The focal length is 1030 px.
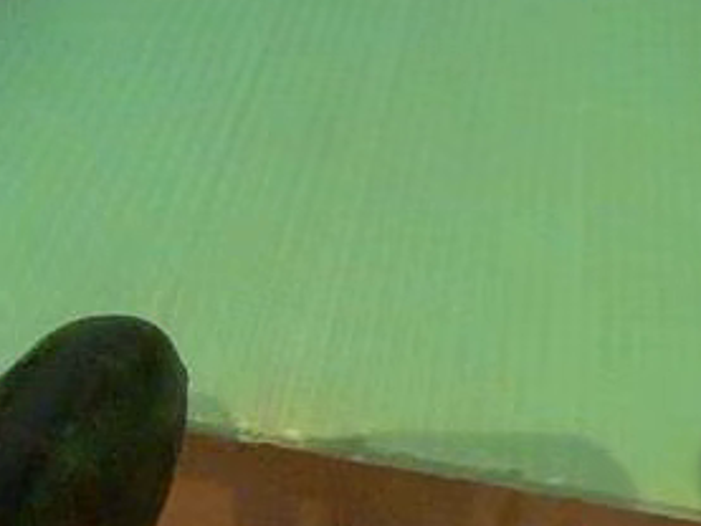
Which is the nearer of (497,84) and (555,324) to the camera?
(555,324)

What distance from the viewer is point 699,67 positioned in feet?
0.695

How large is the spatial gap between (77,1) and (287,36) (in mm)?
44

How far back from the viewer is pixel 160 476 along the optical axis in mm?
97

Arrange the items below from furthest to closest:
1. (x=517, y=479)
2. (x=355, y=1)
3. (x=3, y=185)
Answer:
(x=355, y=1), (x=3, y=185), (x=517, y=479)

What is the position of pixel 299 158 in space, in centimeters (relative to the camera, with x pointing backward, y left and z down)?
(-19.0, 0.9, -1.9)

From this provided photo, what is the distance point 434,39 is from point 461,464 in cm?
9.9

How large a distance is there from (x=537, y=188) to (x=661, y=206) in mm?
23

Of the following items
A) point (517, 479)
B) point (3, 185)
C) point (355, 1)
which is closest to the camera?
point (517, 479)

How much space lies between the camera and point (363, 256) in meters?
0.175

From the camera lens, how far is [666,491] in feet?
0.485

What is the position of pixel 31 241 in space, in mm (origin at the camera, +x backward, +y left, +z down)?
(-174, 53, -3)

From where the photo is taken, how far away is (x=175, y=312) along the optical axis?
166 millimetres

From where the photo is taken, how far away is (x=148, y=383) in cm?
9.3

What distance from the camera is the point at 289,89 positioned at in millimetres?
201

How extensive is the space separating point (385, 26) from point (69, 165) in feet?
0.235

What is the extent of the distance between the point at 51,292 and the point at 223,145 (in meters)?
0.043

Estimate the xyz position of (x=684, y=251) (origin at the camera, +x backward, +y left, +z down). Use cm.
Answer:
(-17.9, -5.9, -0.2)

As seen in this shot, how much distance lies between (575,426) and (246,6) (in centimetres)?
11.5

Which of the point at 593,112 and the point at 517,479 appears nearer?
the point at 517,479

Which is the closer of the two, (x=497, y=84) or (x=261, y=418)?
(x=261, y=418)

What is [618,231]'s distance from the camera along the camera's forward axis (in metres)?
0.181

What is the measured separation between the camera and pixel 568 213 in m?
0.183
